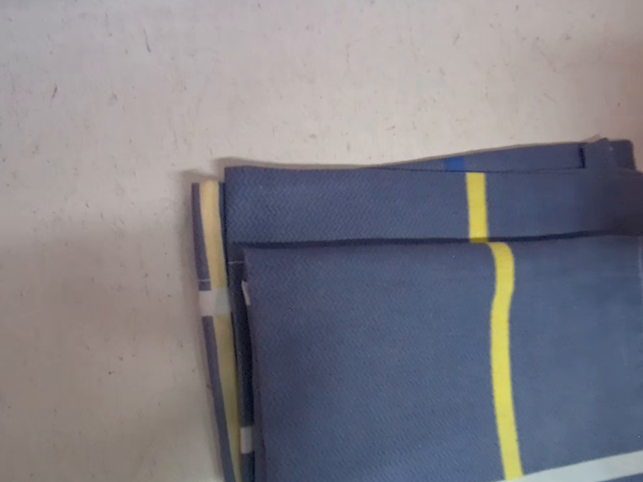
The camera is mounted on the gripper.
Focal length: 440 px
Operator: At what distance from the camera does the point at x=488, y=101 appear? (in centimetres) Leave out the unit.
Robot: 20.2
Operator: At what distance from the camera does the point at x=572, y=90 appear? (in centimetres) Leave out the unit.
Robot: 22.1
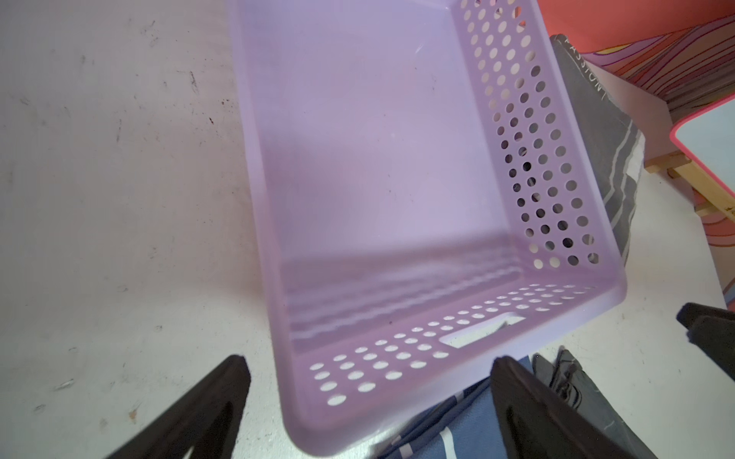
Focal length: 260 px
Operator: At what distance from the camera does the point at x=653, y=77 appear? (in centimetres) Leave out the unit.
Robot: 50.7
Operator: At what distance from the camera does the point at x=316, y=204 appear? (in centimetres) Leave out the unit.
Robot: 19.9
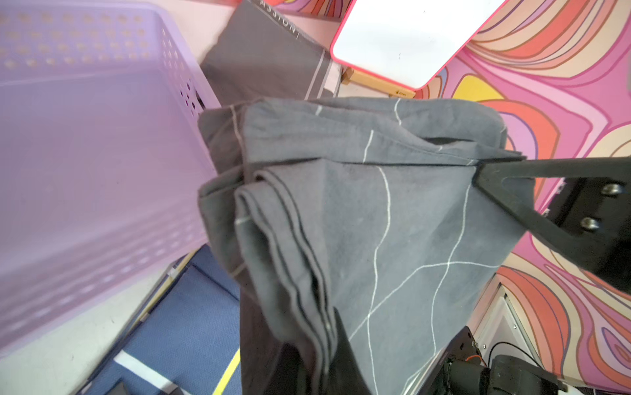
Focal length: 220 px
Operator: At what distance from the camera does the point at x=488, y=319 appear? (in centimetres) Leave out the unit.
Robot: 50.6
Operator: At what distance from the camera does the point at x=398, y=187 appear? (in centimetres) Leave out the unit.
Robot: 11.6
